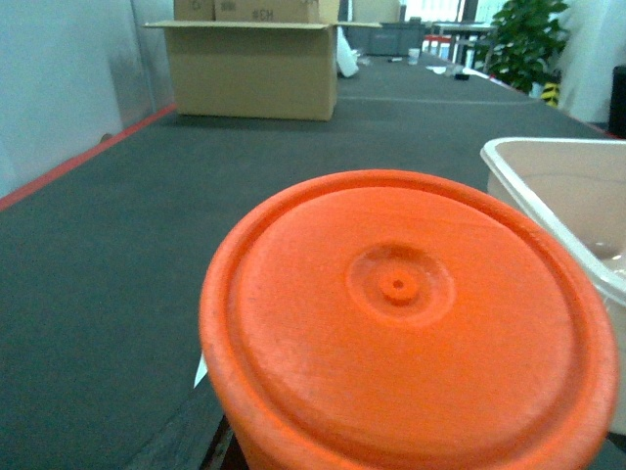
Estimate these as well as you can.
Camera-to-orange disc at (400, 323) range?
approx. 0.065 metres
If you measured from the camera, would the spot at pixel (500, 243) or the spot at pixel (55, 306) be closer?
the spot at pixel (500, 243)
I want to know how far the spot at pixel (514, 281) is from the camera.
approx. 0.065 metres
How far does the spot at pixel (91, 445) lie from the point of view of this shot?
approx. 0.310 metres
What is the Euclidean distance between the spot at pixel (500, 243) and the orange disc at (400, 323)?
approx. 0.022 metres
Not the pixel distance, the real one: how far is the spot at pixel (55, 306) from the spot at pixel (501, 164)?
approx. 0.516 metres
